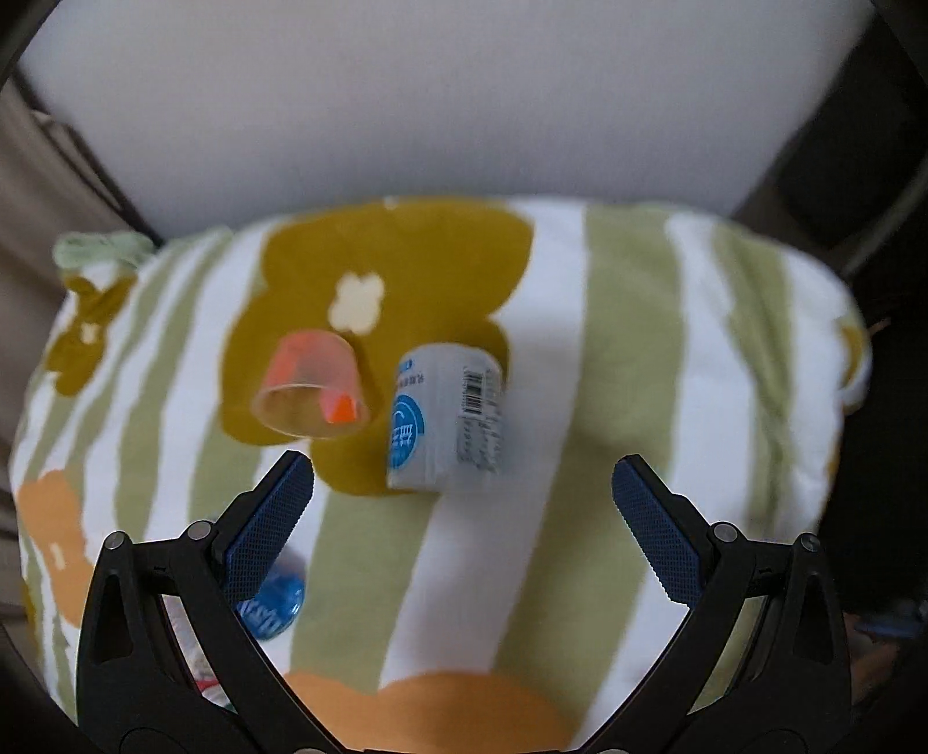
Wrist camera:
[request] Sweeping across the picture rightward, which of the blue cup at (273, 604) or the white labelled cup at (447, 418) gets touched last?
A: the white labelled cup B: the blue cup
[reply] A
[request] The arm sets a ruler down so it separates the blue cup at (273, 604) from the white labelled cup at (447, 418). Which side of the ruler is the white labelled cup at (447, 418) on in the image, right or left?
A: left B: right
[reply] B
[request] When handing tools across in bottom-to-top image order, which of the blue cup at (273, 604) or the white labelled cup at (447, 418) passes over last?
A: the blue cup B: the white labelled cup
[reply] B
[request] Which way, left or right, should the pink-orange translucent cup at (311, 386) be pushed, as seen from the camera, to bring it to the middle of the picture?
A: right B: left
[reply] A
